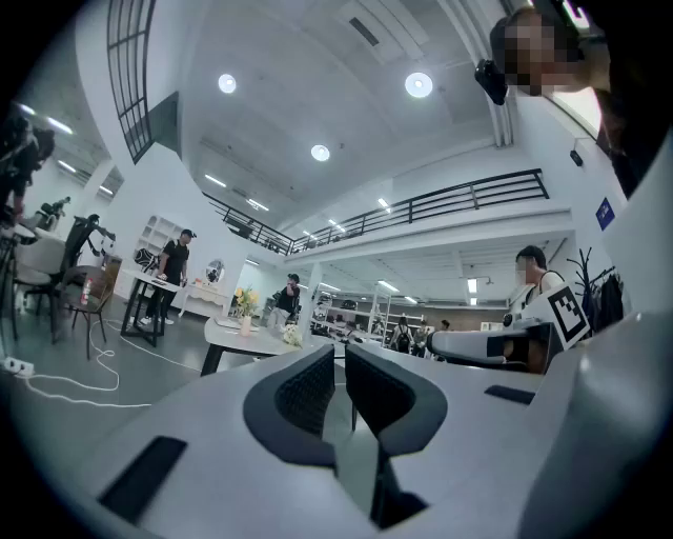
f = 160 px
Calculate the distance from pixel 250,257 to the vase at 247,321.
5.40 m
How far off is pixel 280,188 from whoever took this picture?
6.54 m
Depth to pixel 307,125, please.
3.72 m
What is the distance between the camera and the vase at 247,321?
0.82 m
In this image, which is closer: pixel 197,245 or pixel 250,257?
pixel 197,245
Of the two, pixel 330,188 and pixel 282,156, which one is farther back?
pixel 330,188
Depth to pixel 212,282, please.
3.22 m
